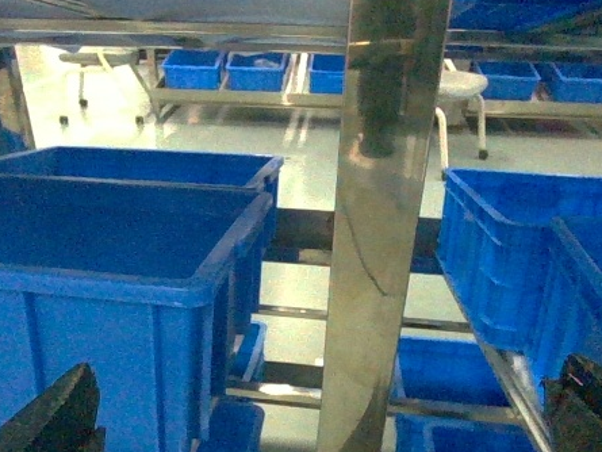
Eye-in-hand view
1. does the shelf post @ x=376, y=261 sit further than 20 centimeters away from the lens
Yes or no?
yes
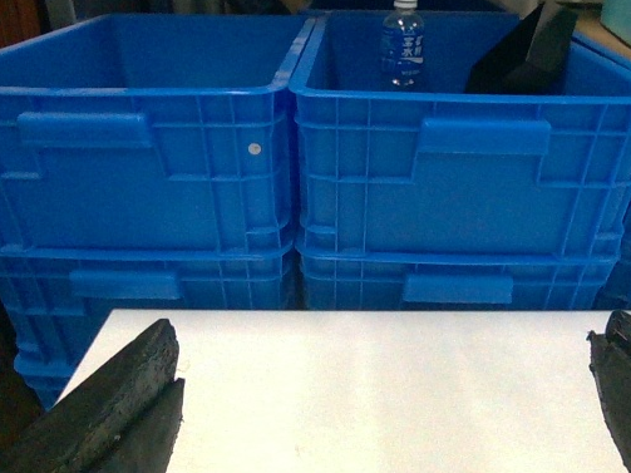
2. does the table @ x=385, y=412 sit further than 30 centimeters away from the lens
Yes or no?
yes
